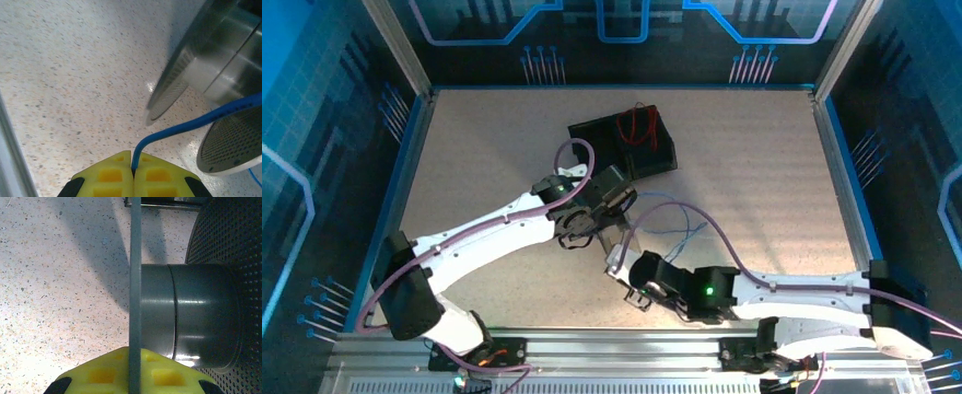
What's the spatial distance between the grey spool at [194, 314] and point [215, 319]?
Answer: 1.4cm
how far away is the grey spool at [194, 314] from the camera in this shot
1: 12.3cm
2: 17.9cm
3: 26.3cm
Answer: 1
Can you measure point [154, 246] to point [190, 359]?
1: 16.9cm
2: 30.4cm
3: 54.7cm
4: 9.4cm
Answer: 1
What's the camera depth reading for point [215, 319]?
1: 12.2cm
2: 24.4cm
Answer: 1
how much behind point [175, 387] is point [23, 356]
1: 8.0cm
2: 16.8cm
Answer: 2
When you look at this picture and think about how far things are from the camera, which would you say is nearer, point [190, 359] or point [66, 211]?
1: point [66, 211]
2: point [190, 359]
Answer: 2
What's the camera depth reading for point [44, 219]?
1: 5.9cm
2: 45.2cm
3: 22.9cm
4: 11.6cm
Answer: 3
